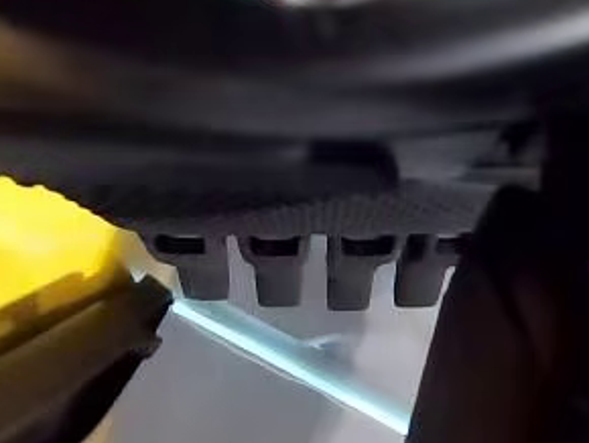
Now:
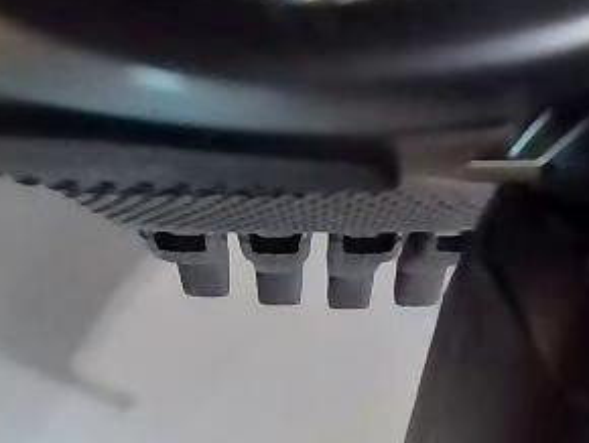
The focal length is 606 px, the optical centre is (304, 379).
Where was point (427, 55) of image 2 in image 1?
on the gripper
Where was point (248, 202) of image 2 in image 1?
on the gripper
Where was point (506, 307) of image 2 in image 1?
on the gripper
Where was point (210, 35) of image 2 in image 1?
on the gripper
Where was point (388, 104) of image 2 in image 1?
on the gripper
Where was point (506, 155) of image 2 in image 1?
on the gripper
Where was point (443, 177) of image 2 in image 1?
on the gripper
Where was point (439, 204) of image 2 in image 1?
on the gripper
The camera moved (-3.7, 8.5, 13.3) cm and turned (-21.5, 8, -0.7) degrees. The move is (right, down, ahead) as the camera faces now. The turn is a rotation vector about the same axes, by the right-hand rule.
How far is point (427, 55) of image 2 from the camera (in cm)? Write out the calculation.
Match in image 1: it moves with the camera, so can't triangulate
Depth ≈ 4.3 cm
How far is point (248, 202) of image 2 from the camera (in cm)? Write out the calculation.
Match in image 1: it moves with the camera, so can't triangulate
Depth ≈ 7.0 cm
